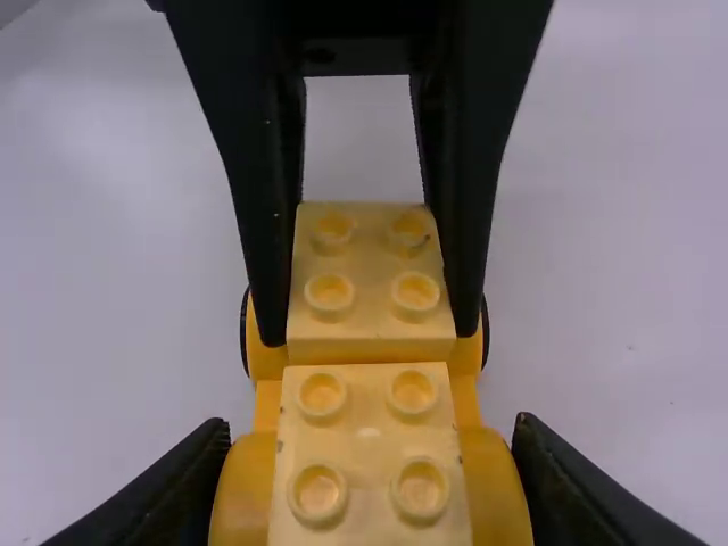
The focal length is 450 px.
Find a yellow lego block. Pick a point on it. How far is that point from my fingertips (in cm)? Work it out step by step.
Where the fingertips would meet: at (368, 441), depth ≈ 9.5 cm
Yellow lego block: at (370, 457), depth ≈ 7.3 cm
Ahead = object depth - fingertip depth = 7.3 - 9.5 = -2.2 cm
Right of the fingertips ≈ 0.0 cm
Down from the fingertips ≈ -0.5 cm
Straight-line distance = √(ahead² + right² + down²) = √((-2.2)² + 0.0² + (-0.5)²) = 2.3 cm
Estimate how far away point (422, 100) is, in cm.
11.6
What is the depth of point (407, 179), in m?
0.183
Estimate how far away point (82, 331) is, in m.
0.140
